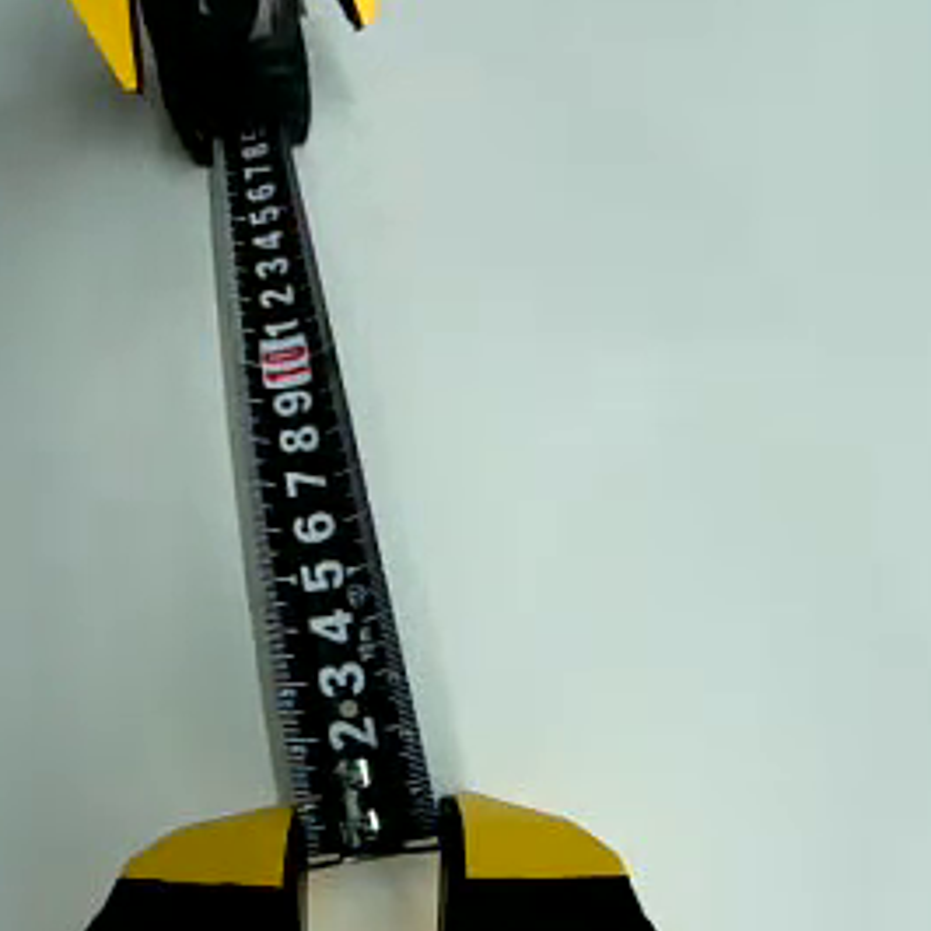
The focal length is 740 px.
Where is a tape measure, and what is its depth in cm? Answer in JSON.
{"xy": [334, 659], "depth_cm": 12.4}
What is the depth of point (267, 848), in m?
0.084
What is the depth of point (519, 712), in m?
0.131
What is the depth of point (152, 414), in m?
0.168
